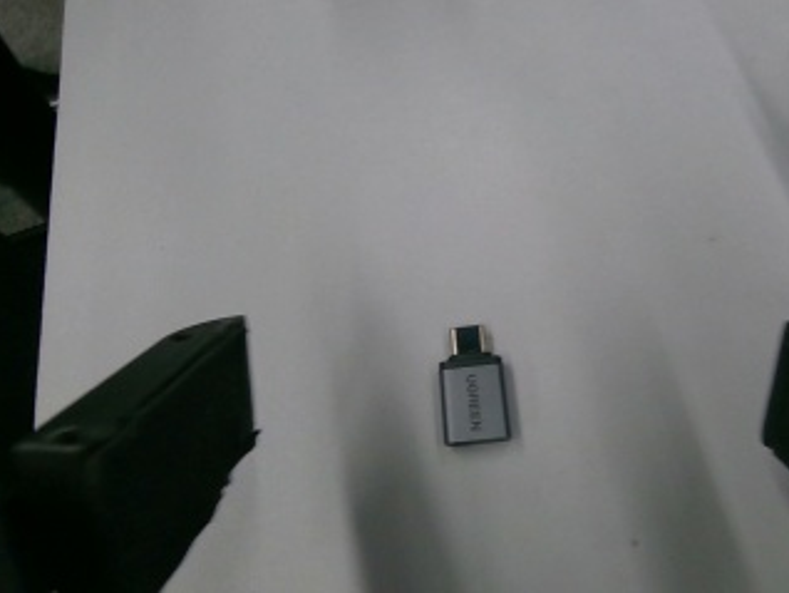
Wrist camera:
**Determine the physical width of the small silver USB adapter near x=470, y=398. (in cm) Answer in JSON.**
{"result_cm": 1.4}

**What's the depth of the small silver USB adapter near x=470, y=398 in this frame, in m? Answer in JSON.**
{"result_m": 0.118}

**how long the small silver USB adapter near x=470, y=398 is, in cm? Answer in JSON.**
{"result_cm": 2.6}

